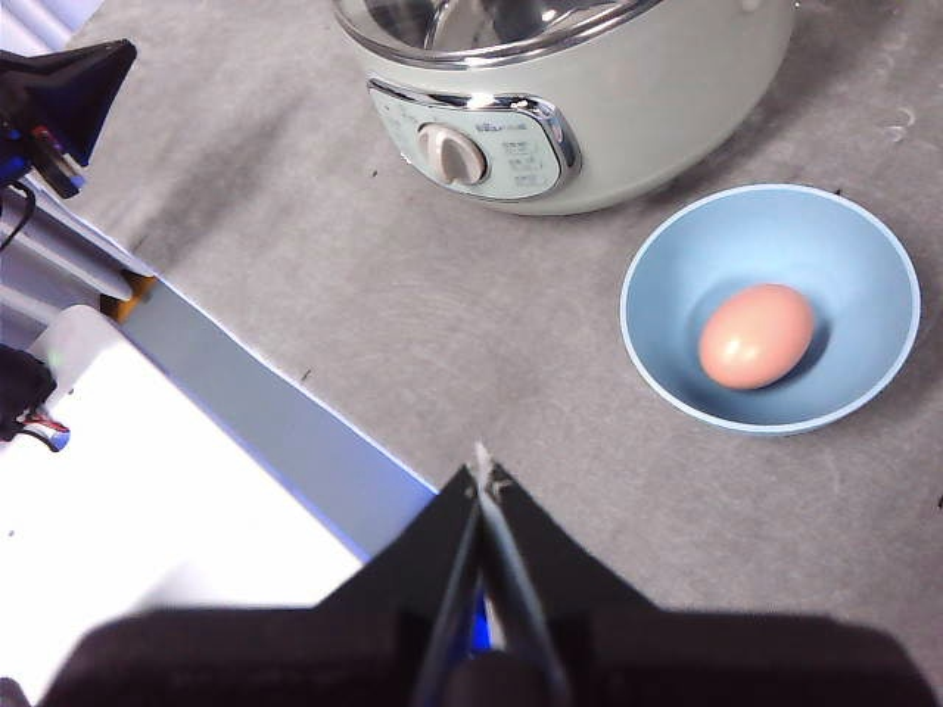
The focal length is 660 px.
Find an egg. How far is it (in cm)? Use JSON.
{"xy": [755, 336], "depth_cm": 30.5}
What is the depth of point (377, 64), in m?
0.322
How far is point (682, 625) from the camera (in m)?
0.057
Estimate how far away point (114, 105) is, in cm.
64.1
